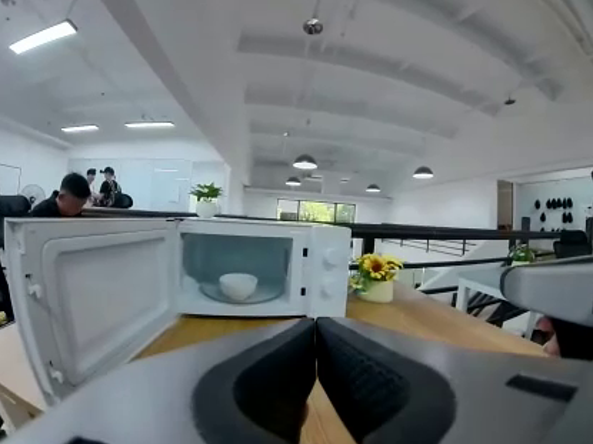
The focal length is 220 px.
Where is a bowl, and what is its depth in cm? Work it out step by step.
Location: (239, 284)
Opposite edges: (219, 287), (256, 287)
Apparent size = 256 - 219 = 37 px
Actual size ~ 9.6 cm
Distance = focal length * actual size / apparent size = 220 * 9.6 / 37 = 57.1 cm
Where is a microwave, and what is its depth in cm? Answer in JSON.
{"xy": [270, 273], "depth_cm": 74.0}
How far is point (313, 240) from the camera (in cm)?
52.6
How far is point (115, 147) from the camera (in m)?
4.267
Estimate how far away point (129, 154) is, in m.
4.396
